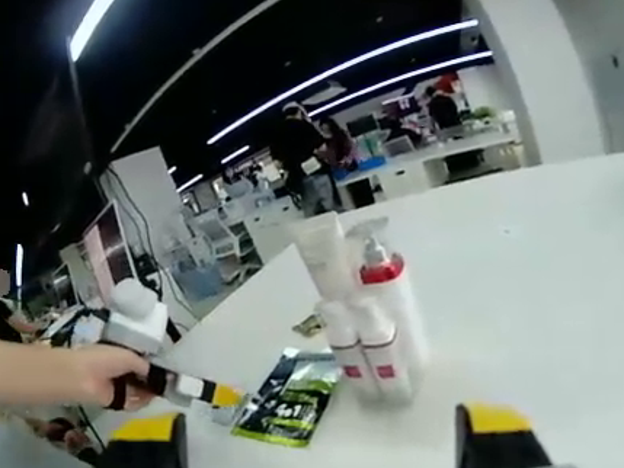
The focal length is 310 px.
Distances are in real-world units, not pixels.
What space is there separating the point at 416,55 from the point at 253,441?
18.975ft

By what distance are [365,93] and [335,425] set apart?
18.827 ft

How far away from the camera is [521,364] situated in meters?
0.22

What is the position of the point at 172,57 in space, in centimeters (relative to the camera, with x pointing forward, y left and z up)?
(260.7, 146.3, 193.2)

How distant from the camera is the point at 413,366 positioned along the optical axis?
256mm

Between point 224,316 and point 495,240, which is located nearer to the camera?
point 495,240

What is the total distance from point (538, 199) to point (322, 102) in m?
5.35

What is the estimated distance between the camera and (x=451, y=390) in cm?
23.9

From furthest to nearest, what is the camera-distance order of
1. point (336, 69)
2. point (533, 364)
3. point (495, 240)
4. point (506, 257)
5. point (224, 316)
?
point (336, 69) → point (224, 316) → point (495, 240) → point (506, 257) → point (533, 364)

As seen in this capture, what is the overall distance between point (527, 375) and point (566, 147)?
265.2 centimetres

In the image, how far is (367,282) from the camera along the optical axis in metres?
0.27

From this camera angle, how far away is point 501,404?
194mm

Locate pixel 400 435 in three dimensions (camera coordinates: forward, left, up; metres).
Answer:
(0.215, -0.078, -0.173)

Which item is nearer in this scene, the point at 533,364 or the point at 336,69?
the point at 533,364

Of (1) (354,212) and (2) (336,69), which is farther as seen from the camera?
(2) (336,69)

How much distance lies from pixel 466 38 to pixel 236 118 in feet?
13.71

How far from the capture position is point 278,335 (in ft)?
1.61

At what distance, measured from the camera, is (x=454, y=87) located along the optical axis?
4.57 m

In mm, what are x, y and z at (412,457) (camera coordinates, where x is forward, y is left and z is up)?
(188, -82, -178)

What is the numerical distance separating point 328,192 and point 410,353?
2.37m

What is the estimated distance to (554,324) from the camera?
0.795ft

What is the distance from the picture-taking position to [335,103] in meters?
5.53

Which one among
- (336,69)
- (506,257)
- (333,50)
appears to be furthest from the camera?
(336,69)
